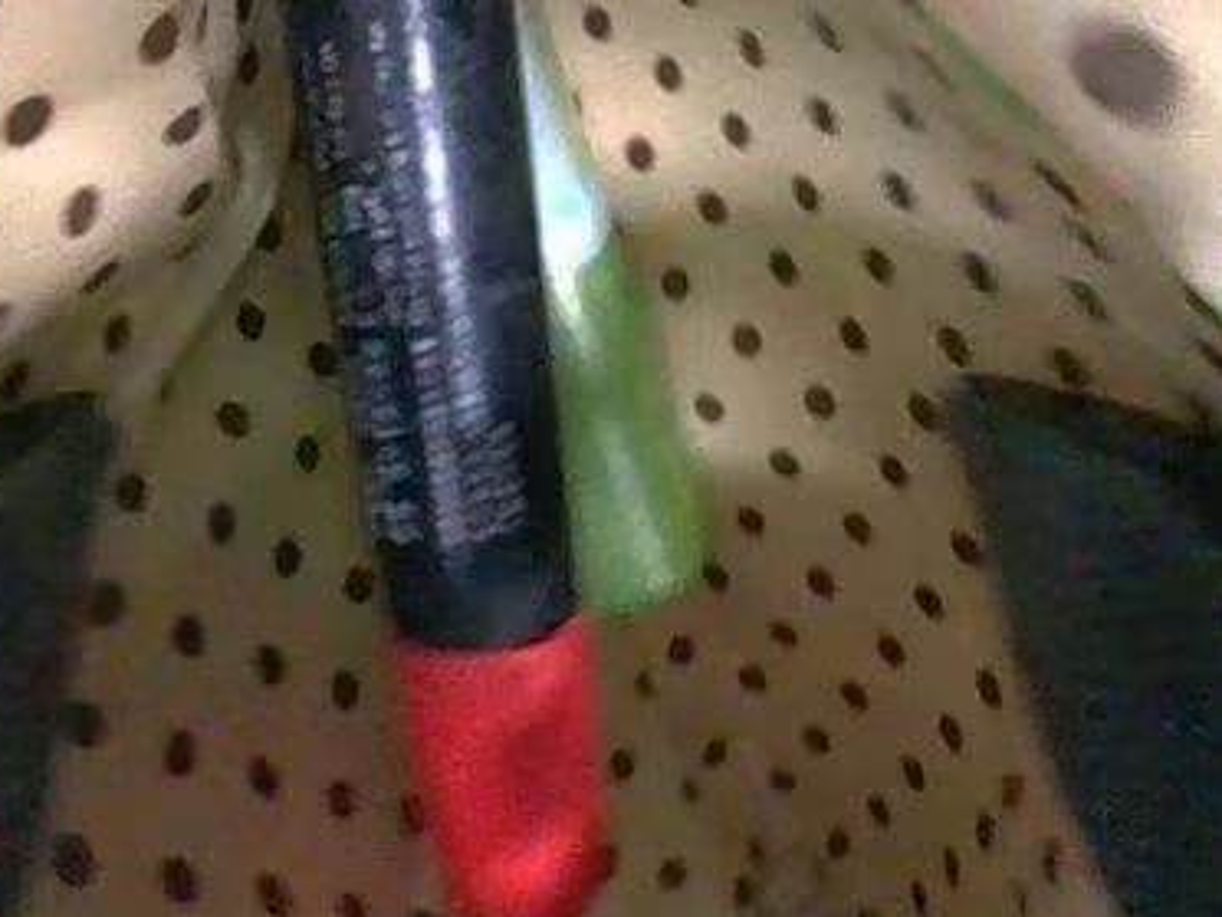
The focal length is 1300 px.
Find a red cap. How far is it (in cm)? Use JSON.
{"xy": [500, 744], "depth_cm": 12.2}
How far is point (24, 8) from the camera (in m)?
0.08
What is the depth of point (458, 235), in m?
0.11
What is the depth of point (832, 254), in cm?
12.3
